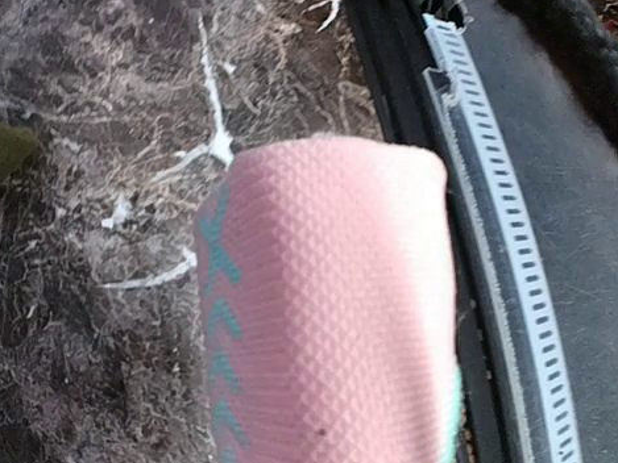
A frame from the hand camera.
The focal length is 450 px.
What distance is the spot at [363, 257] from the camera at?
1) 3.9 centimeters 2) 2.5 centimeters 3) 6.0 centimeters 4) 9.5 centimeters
3)
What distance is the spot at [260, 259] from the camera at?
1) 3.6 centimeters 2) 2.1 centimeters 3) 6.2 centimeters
3)
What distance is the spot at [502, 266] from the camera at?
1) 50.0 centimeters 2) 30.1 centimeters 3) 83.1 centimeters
2)
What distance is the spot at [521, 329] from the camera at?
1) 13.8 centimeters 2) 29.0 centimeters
2)
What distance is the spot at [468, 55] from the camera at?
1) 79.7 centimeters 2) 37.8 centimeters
2)
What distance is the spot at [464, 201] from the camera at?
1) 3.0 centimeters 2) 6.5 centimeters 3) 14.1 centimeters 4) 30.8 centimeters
4)
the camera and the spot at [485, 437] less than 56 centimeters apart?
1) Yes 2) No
1)
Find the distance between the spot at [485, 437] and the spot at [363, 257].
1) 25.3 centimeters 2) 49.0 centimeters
1)
